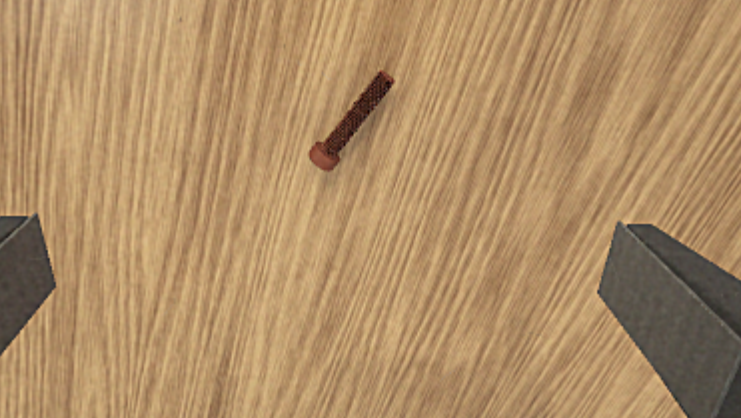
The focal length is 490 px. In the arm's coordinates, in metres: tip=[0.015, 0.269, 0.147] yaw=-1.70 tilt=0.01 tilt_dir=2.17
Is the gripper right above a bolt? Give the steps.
Bolt: pixel (350, 123)
Going straight down, the gripper lands at: (332, 125)
Error right in the picture: about 0.005 m
Error up in the picture: about 0.003 m
Picture right, in the arm's axes = (cos(yaw), sin(yaw)) = (cos(-1.70), sin(-1.70)) = (-0.129, -0.992)
Picture up, in the arm's axes = (-sin(yaw), cos(yaw)) = (0.992, -0.129)
Move = error right * picture right + error up * picture up = 0.005 * (-0.129, -0.992) + 0.003 * (0.992, -0.129) = (0.002, -0.005) m
New position = tip + move = (0.015, 0.269) + (0.002, -0.005) = (0.017, 0.264) m
Length of the move = sqrt(0.002^2 + (-0.005)^2) = 0.005 m
Lined up (within 0.02 m)? 0.005 < 0.02, so yes
